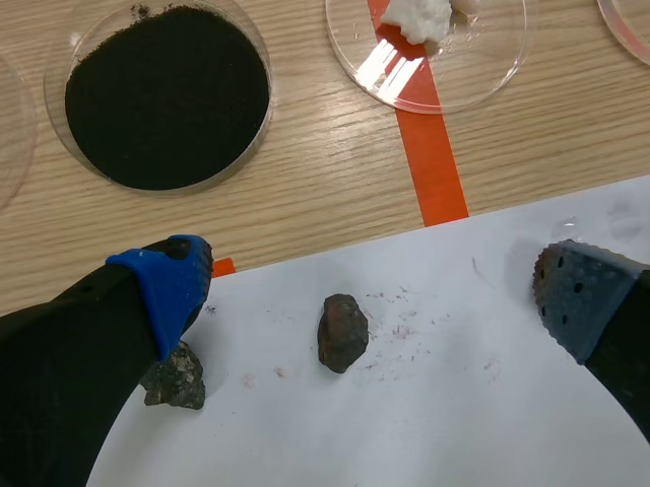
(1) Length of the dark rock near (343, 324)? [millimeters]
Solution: 29
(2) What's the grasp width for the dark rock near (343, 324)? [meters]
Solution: 0.019
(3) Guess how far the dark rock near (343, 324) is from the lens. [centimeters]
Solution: 14.5
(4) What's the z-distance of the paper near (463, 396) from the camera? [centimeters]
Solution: 16.5
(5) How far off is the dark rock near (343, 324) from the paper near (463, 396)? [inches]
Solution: 2.5
